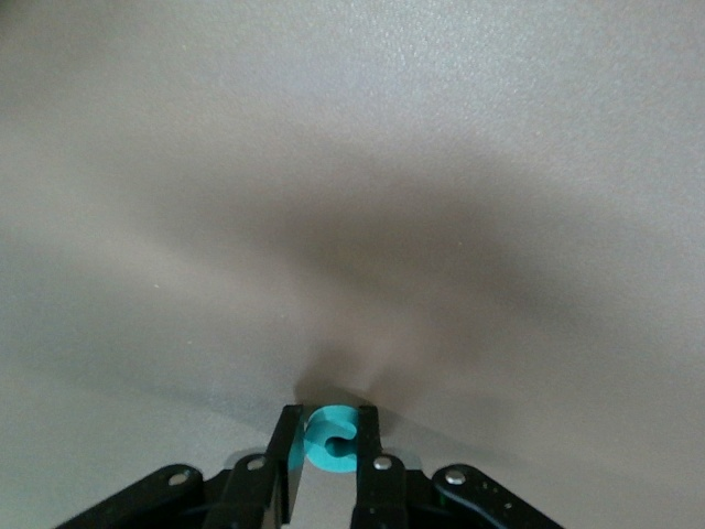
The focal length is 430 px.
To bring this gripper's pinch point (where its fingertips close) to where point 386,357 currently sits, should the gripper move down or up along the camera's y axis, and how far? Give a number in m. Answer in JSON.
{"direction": "up", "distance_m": 0.032}

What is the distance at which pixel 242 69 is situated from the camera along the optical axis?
12.1 centimetres

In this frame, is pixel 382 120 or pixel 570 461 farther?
pixel 570 461

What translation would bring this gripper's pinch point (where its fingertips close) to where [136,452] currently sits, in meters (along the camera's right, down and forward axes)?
(-0.079, 0.012, 0.007)

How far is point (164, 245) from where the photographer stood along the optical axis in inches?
5.57

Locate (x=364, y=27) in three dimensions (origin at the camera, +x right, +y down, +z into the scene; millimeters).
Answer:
(2, -65, 115)

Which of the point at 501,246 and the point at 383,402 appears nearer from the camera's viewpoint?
the point at 501,246

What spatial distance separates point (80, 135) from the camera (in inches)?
5.22

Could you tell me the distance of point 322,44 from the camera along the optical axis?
11.7 centimetres

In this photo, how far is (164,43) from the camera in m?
0.122

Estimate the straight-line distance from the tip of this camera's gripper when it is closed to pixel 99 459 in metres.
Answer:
0.097

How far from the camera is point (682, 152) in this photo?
11.6 centimetres

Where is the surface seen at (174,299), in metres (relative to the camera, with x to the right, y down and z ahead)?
(-0.063, 0.010, 0.147)

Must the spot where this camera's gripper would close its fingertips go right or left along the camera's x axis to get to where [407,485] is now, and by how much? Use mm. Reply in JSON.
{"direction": "right", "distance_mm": 24}

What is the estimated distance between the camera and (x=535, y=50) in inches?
4.41

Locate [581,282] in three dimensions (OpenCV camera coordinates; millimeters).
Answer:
(69, 4, 130)

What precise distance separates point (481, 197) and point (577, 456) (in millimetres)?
100

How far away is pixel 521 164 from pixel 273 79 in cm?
7.5

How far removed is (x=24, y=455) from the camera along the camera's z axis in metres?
0.178

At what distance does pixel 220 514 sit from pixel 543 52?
13.6 centimetres

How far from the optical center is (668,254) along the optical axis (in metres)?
0.125

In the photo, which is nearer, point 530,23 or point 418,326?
point 530,23

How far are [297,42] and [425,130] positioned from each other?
43 mm

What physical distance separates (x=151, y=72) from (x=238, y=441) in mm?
131

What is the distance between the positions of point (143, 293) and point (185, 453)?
0.068 metres
